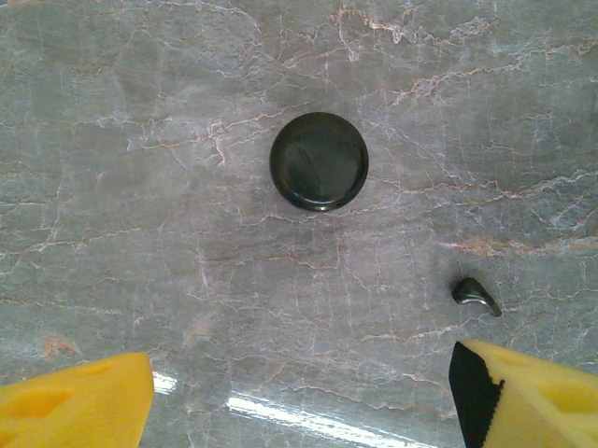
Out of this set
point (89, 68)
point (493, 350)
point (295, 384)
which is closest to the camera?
point (493, 350)

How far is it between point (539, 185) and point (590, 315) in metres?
0.085

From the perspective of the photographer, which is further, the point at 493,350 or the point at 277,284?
the point at 277,284

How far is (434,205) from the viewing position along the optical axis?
0.663ft

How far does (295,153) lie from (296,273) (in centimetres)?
6.6

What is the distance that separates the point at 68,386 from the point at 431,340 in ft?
0.620

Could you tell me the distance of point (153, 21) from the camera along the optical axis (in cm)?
18.3

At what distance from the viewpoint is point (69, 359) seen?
200 millimetres

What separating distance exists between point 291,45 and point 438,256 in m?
0.139

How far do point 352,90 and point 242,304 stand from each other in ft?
0.425

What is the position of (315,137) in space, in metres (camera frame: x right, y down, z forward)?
(0.010, -0.042, 0.176)

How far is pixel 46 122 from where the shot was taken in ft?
0.609

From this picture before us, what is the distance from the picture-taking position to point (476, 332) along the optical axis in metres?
0.212

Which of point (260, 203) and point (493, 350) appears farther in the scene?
point (260, 203)

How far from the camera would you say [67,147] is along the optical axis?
18.8 centimetres

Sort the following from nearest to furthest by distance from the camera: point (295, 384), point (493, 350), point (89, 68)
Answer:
point (493, 350) < point (89, 68) < point (295, 384)

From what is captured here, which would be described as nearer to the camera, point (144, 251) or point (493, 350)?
point (493, 350)

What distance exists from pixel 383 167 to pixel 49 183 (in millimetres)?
176

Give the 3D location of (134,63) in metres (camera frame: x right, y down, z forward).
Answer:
(-0.081, -0.082, 0.185)

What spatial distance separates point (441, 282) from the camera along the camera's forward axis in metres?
0.207

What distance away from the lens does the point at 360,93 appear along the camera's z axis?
7.61 inches

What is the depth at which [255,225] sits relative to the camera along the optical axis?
198mm

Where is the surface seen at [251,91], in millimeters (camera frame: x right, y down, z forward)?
(-22, -69, 190)
